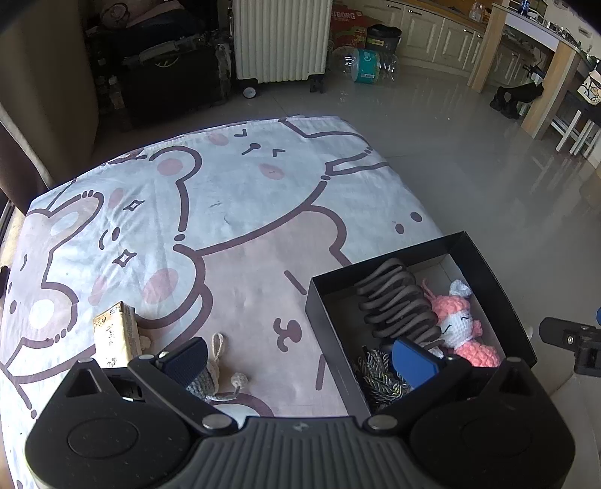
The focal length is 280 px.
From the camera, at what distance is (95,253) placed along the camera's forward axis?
32.5cm

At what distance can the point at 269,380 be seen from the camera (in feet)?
0.856

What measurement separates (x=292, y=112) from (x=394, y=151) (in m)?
0.376

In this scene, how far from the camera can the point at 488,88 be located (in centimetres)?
142.9

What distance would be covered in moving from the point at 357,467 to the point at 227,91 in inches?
43.68

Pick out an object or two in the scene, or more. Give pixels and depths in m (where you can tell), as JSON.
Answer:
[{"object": "dark ribbed coil", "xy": [398, 301], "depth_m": 0.254}, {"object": "wooden counter", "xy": [552, 91]}, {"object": "small tan carton", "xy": [113, 334], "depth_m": 0.237}, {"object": "braided cord", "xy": [376, 377]}, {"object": "pink crochet doll", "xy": [465, 330], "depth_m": 0.246}, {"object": "black open box", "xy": [483, 258]}]

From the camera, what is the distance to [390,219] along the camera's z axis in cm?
37.7

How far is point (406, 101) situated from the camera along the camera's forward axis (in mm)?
1010

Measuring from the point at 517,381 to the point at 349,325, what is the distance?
222 mm

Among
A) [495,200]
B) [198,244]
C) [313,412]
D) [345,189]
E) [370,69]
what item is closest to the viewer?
[313,412]

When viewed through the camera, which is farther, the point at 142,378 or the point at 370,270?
the point at 370,270

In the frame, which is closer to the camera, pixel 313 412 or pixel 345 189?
pixel 313 412

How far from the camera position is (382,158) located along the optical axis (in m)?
0.462

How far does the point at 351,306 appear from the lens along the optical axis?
30.0 cm

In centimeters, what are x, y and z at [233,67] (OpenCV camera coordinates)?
(-24.6, -77.8, 82.2)

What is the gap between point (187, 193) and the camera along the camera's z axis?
0.387 meters

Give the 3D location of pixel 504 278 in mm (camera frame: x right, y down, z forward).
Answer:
(504, 10, 553)

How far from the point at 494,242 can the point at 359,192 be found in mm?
480
